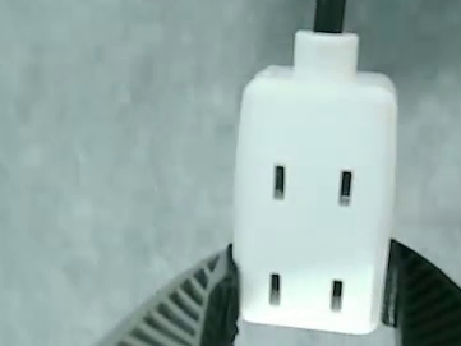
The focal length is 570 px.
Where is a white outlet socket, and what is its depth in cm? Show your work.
Pixel: (317, 180)
Opposite edges: (305, 328), (323, 34)
Size in pixels = sqrt((323 - 305)**2 + (328 - 34)**2) = 295 px
True size ~ 5.9 cm
Distance = focal length * true size / size in pixels = 570 * 5.9 / 295 = 11.4 cm
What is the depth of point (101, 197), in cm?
18.8
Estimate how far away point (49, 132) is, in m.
0.18
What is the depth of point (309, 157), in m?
0.11
